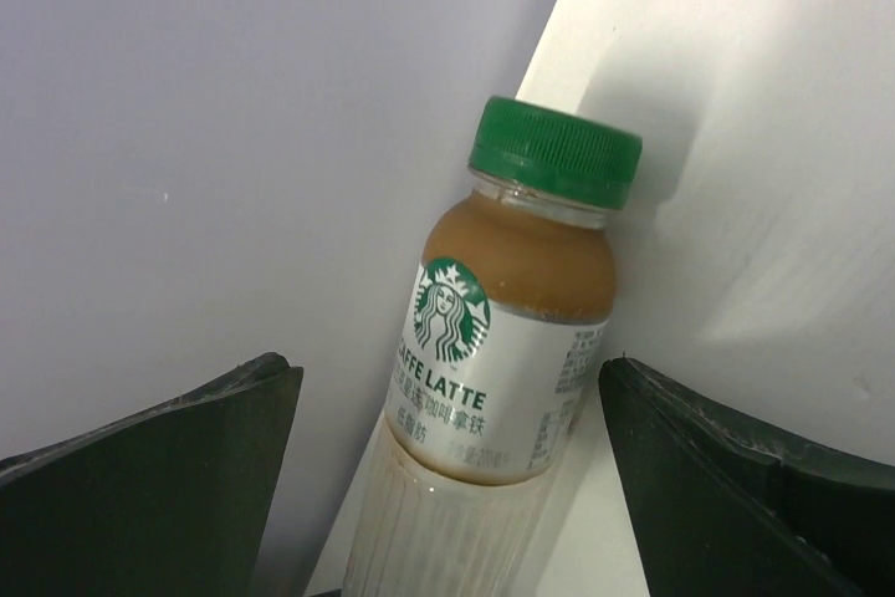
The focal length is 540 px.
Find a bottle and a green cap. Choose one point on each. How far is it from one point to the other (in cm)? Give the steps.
Bottle: pixel (512, 289), depth ~ 10.8 cm
Green cap: pixel (542, 148), depth ~ 10.5 cm
Difference in the image plane ~ 2.8 cm
Depth difference = 10.8 - 10.5 = 0.3 cm
Distance = sqrt(difference in the image plane**2 + depth difference**2) = sqrt(2.8**2 + 0.3**2) = 2.8 cm
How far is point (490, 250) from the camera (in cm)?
10.9
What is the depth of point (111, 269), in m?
0.157
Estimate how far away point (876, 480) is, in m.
0.062
